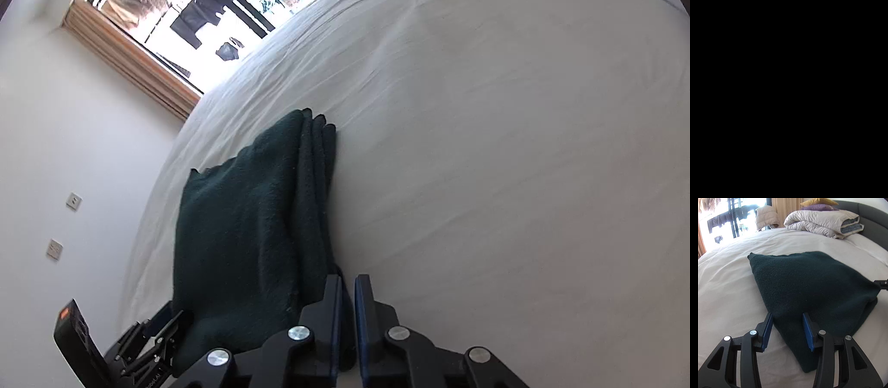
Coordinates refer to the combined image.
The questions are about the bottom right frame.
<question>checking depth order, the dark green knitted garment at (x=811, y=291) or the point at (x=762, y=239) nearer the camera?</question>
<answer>the dark green knitted garment at (x=811, y=291)</answer>
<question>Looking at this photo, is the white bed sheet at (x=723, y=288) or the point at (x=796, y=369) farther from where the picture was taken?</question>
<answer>the white bed sheet at (x=723, y=288)</answer>
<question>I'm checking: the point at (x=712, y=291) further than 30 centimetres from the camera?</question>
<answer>no</answer>
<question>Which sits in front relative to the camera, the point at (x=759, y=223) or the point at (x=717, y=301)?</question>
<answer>the point at (x=717, y=301)</answer>
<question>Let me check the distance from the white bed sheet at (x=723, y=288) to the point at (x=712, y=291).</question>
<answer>about 4.1 centimetres</answer>
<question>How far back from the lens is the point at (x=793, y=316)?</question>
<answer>about 11.8 centimetres</answer>
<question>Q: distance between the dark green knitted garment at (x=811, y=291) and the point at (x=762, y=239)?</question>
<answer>about 58.4 centimetres</answer>
